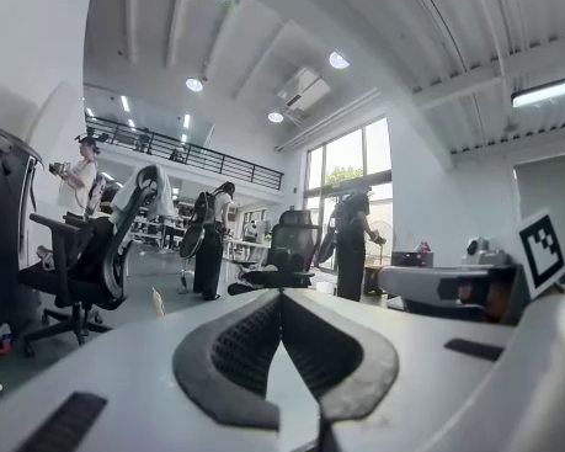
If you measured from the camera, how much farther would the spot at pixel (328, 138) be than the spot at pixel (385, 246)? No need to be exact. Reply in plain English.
That's about 1.7 m.

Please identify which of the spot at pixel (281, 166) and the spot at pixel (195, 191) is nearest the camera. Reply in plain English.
It looks like the spot at pixel (195, 191) is nearer.

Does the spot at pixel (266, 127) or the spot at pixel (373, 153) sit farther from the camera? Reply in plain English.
The spot at pixel (266, 127) is further away.

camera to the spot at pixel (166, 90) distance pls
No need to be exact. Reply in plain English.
I'd say 4.4 m.

